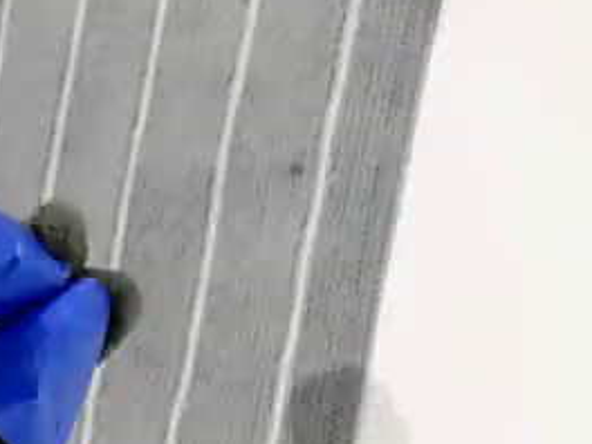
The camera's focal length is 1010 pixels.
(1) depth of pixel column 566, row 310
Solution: I'd say 20.1 cm.
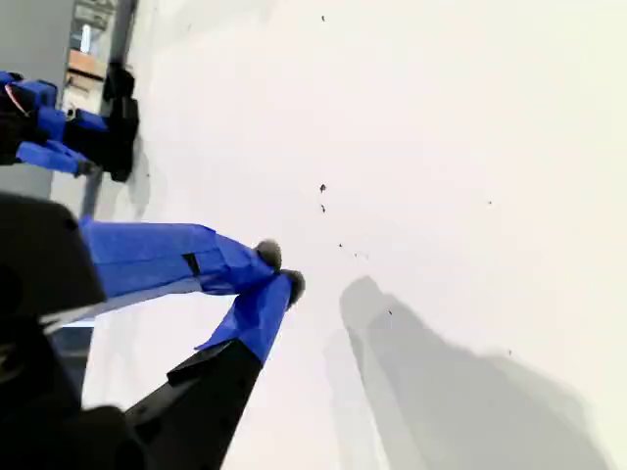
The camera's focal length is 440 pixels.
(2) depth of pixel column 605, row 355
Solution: I'd say 8.6 cm.
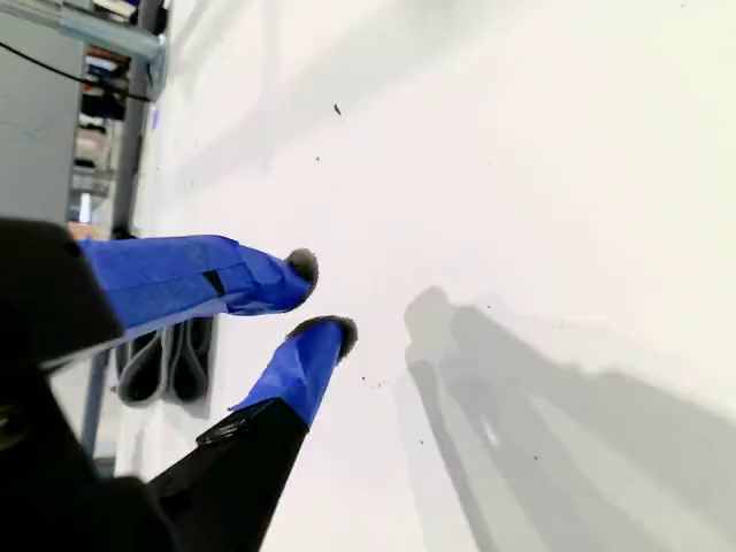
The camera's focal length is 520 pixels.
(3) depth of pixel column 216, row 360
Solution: I'd say 30.8 cm.
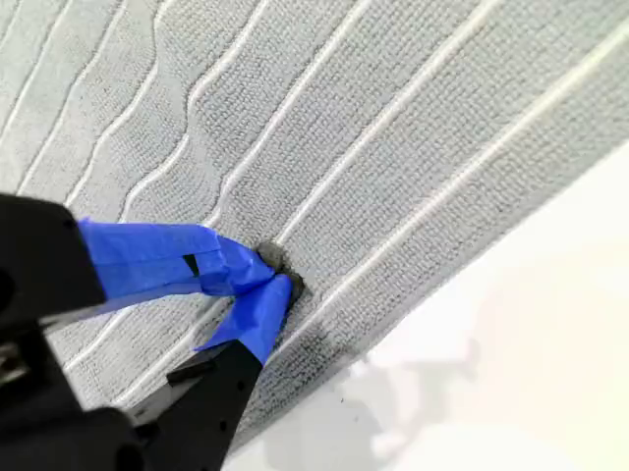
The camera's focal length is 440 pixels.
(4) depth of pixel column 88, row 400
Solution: I'd say 19.1 cm.
